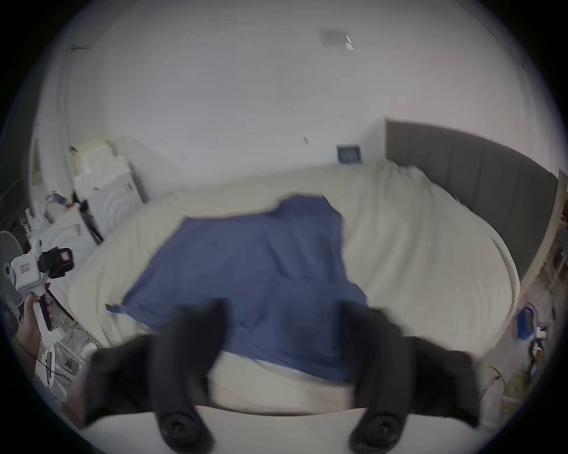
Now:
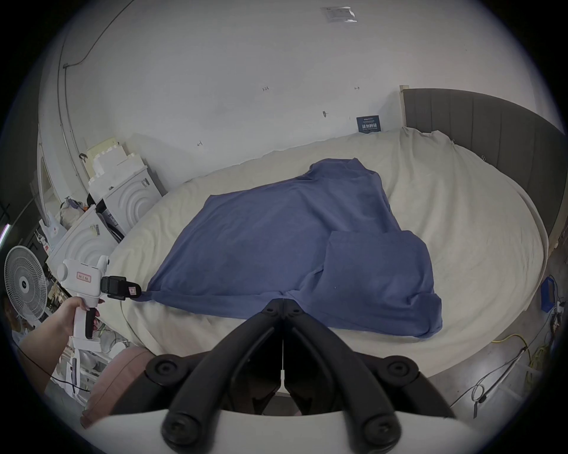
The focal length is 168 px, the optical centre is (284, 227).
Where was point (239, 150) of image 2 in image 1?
[221, 168]
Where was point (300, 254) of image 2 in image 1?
[251, 293]
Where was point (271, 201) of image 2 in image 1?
[236, 234]
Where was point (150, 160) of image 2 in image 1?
[136, 164]
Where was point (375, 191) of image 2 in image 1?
[331, 236]
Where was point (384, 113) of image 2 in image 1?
[366, 142]
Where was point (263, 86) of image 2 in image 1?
[251, 107]
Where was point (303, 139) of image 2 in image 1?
[284, 164]
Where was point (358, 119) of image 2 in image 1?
[339, 148]
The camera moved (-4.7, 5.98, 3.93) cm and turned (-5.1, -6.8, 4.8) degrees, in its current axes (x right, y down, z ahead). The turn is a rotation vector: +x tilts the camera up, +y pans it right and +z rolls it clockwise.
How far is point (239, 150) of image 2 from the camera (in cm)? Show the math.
In image 1: (221, 168)
Lens distortion: too large to triangulate
Depth by eye ≈ 116.9 cm
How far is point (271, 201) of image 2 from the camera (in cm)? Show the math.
In image 1: (236, 234)
Lens distortion: small
Corrected for the turn = (236, 234) rotated by (5.1, 6.8, -4.8) degrees = (257, 222)
Parallax in y = 222 − 201 = 21 px
Pixels from centre = 222 − 227 = -5 px
Depth = (focal length × move down − pixels from centre × move ahead) ÷ parallax = (168 × 5.98 − (-5) × 3.93) ÷ 21 = (1004.64 − (-19.65)) ÷ 21 = 1024.29 ÷ 21 = 48.8 cm
